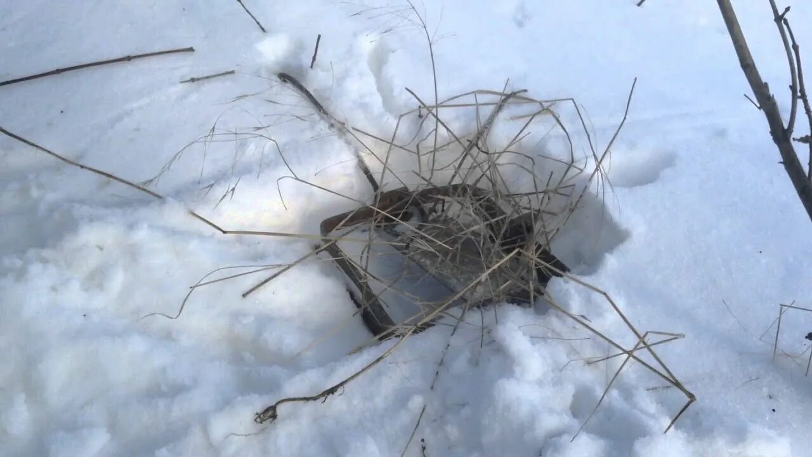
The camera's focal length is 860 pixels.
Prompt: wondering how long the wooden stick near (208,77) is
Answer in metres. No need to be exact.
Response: around 0.09 metres

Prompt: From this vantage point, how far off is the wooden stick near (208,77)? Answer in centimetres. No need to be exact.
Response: Roughly 145 centimetres from the viewpoint.

